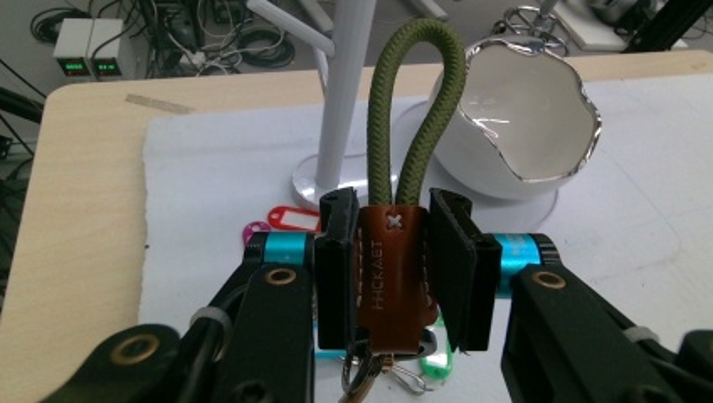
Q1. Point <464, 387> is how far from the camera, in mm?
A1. I'd say 242 mm.

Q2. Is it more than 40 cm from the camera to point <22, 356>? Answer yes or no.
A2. No.

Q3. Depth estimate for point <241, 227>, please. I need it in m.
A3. Somewhere near 0.283 m.

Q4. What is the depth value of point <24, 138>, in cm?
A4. It's about 103.9 cm away.

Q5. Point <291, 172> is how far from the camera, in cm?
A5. Looks like 32.1 cm.

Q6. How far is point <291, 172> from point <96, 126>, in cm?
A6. It's about 19.3 cm.

